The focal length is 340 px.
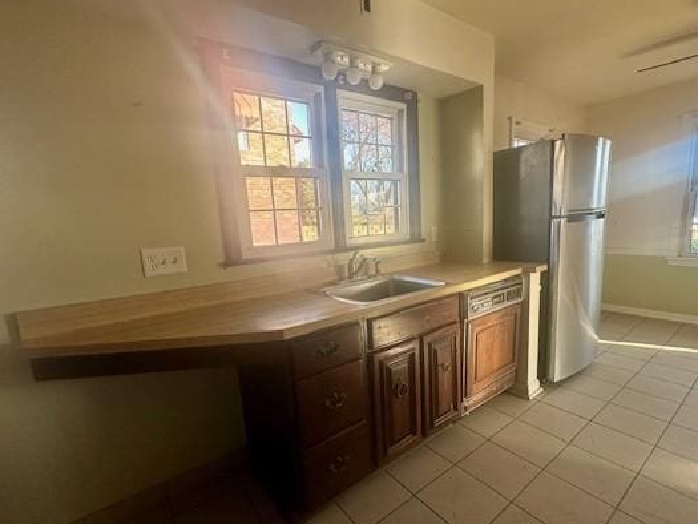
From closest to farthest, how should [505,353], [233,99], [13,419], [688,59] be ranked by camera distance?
[13,419] < [233,99] < [505,353] < [688,59]

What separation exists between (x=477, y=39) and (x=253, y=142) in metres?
1.62

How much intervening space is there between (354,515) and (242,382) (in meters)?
0.80

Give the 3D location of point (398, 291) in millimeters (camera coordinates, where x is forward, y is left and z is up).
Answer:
(2132, -314, -196)

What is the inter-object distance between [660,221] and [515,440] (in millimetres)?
3370

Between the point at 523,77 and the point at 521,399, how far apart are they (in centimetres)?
278

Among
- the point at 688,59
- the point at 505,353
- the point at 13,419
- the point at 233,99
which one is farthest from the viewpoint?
the point at 688,59

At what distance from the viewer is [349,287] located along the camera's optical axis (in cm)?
197

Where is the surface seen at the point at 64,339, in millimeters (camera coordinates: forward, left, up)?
(1267, 1052, -292)

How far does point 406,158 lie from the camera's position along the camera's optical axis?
8.16 feet

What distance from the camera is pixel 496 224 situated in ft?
8.41

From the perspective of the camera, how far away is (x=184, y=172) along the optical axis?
1.62 meters

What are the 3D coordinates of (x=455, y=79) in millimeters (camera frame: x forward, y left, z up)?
(2202, -682, 1159)

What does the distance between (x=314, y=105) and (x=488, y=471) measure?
7.28 ft

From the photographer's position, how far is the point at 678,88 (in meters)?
3.44

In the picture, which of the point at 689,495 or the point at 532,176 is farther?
the point at 532,176

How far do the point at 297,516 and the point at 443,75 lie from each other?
2486 millimetres

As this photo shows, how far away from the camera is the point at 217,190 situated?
1.70 m

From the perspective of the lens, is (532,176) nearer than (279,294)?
No

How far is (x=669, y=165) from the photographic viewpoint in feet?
11.7

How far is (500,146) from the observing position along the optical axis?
3.06 m

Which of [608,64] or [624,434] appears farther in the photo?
[608,64]

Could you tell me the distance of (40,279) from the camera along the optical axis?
4.40 ft
